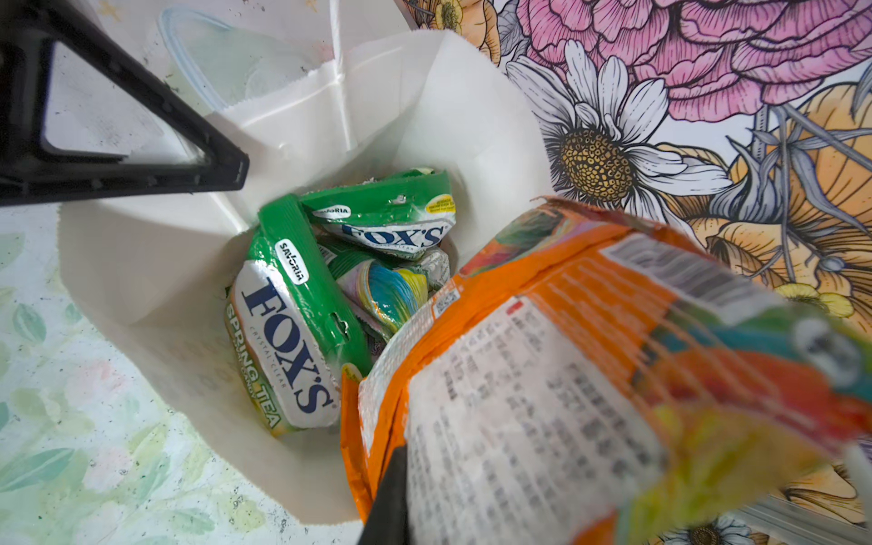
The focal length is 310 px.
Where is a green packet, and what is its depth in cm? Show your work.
Position in the image: (295, 332)
Edge pixels: (249, 248), (335, 423)
Size in the image = √((335 - 249)² + (423 - 248)²) = 195 px
Actual size ≈ 10.7 cm
Depth = focal length × actual size / size in the image = 310 × 10.7 / 195 = 17.0 cm
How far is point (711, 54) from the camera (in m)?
0.27
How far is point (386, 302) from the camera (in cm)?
20.3
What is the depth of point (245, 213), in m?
0.16
